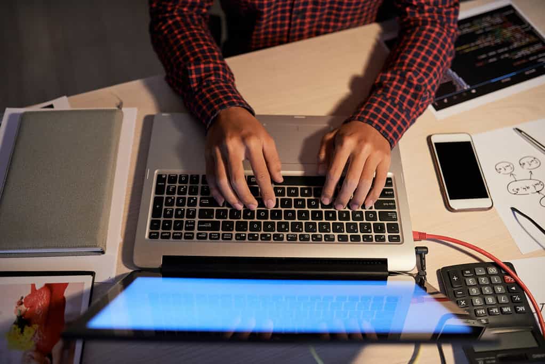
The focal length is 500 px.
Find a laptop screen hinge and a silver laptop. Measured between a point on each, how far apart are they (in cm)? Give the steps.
Laptop screen hinge: pixel (275, 268), depth: about 65.6 cm
Silver laptop: pixel (263, 226), depth: about 68.9 cm
Gap across the image: about 5.4 cm
Depth gap = 68.9 - 65.6 = 3.3 cm
Distance = sqrt(gap across the image^2 + depth gap^2) = sqrt(5.4^2 + 3.3^2) = 6.3 cm
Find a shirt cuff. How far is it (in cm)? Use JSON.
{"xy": [384, 117], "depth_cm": 76.3}
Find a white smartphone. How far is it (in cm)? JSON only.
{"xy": [459, 172], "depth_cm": 76.1}
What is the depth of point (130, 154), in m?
0.774
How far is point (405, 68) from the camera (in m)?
0.799
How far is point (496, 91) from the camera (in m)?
0.829
